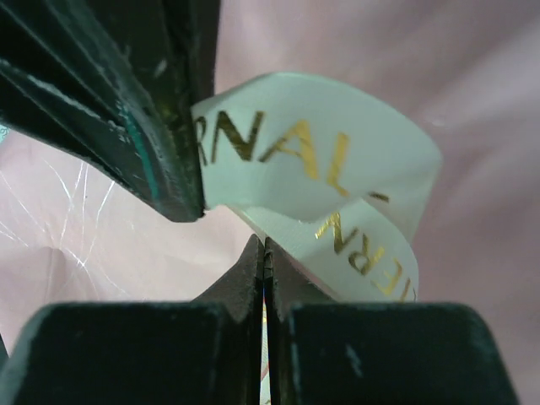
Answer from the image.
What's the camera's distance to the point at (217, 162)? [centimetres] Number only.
7.0
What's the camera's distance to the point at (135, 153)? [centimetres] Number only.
6.6
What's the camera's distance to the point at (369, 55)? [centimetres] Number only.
11.4
